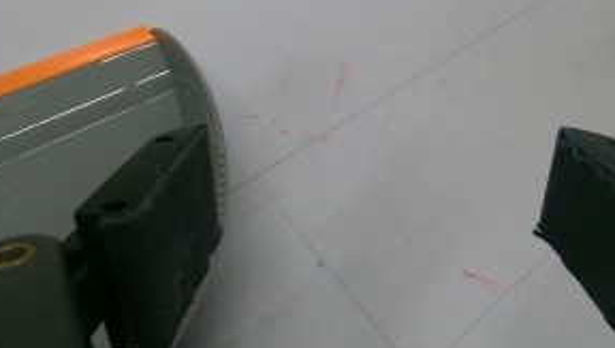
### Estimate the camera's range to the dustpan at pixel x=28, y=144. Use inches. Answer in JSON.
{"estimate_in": 7.2}

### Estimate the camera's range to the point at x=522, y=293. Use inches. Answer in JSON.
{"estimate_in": 6.1}

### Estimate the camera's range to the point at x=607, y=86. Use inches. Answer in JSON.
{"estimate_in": 8.0}

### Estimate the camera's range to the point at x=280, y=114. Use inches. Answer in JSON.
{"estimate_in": 7.7}

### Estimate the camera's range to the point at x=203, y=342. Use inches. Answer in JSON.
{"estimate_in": 5.8}

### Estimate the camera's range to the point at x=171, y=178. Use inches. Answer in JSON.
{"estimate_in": 3.5}

